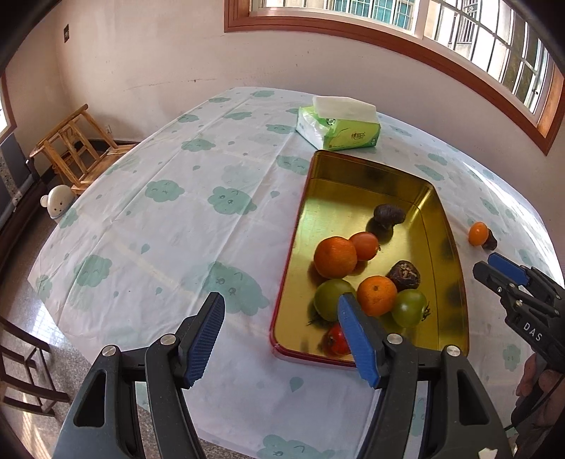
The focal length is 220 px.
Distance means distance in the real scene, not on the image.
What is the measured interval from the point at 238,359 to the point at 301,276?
9.8cm

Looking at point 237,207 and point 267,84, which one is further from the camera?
point 267,84

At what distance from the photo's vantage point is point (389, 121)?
48.1 centimetres

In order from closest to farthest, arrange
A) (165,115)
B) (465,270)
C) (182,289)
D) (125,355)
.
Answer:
(125,355)
(182,289)
(465,270)
(165,115)

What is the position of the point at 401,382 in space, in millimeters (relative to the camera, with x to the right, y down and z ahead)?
(38, 45, 49)

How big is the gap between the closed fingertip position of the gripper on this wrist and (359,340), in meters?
0.061

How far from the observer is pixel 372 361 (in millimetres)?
65

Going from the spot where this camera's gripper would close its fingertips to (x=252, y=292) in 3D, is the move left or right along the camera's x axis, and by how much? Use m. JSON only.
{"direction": "left", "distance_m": 0.026}

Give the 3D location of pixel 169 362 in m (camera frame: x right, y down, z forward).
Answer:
(-0.040, 0.043, 0.061)

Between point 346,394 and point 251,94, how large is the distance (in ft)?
2.231

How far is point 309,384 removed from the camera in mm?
150

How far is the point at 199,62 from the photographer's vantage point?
0.718 m

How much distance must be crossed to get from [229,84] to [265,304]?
0.995 metres

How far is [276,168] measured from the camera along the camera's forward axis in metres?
0.305

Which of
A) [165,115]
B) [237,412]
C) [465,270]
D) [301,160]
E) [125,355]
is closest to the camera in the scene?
[125,355]

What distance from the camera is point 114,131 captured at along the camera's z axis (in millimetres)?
1247

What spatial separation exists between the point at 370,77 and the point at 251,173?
685 mm

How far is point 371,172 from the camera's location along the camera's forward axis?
0.263 meters

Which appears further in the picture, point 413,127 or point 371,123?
point 413,127

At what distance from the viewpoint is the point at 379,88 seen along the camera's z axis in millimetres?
599

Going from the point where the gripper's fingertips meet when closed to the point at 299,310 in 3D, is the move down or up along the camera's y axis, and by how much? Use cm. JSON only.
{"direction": "down", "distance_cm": 2.9}

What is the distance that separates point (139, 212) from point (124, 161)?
0.175m

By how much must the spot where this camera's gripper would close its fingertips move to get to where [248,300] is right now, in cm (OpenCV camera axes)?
(-2.9, 2.0, 6.1)

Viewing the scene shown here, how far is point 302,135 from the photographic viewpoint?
370 mm

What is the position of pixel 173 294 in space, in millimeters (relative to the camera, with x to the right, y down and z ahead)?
(-103, 53, 187)

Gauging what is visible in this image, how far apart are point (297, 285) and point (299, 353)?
3.28 inches

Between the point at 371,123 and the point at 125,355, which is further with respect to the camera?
the point at 371,123
